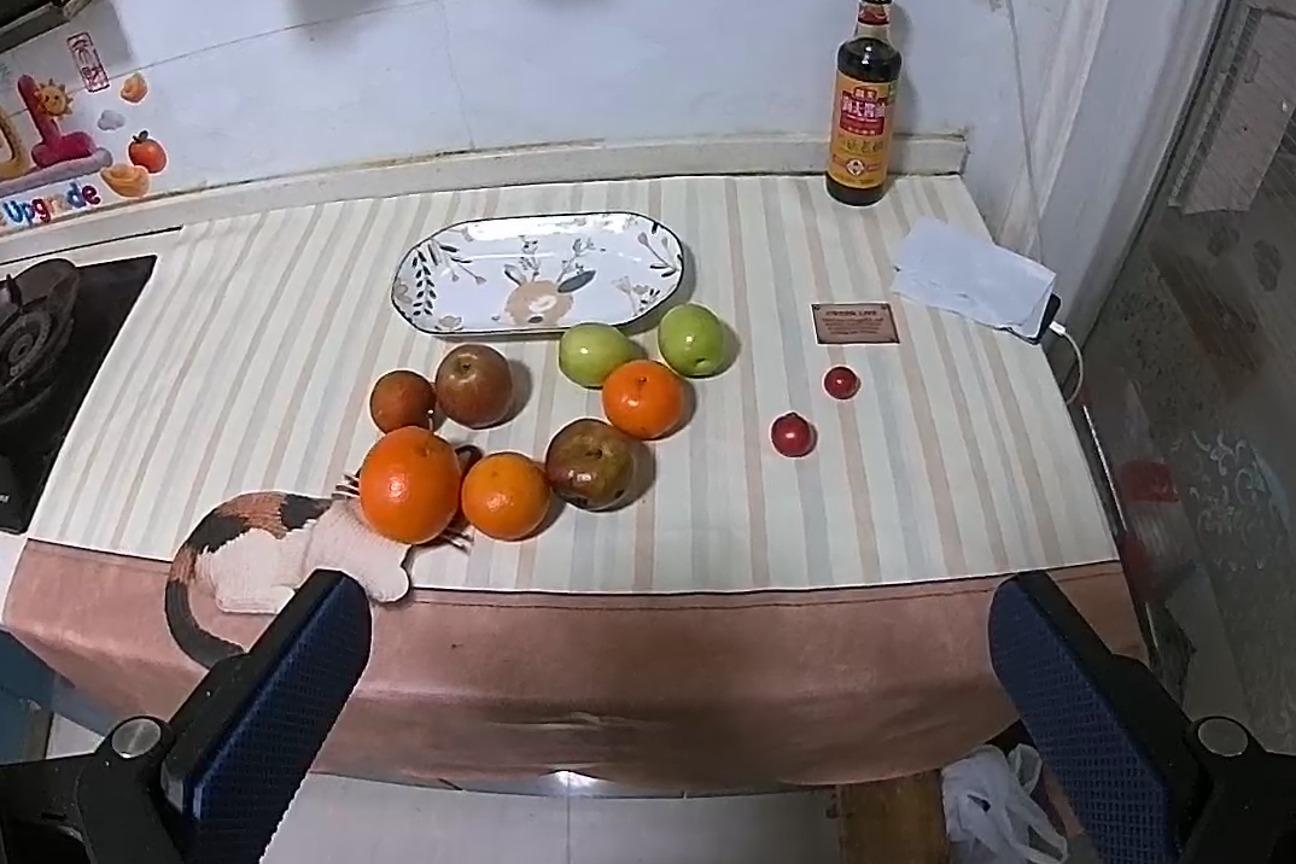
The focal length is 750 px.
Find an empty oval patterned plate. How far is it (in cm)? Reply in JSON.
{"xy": [541, 276], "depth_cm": 70.2}
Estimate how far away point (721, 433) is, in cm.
58.6
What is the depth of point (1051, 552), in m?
0.504
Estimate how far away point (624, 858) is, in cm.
98.9
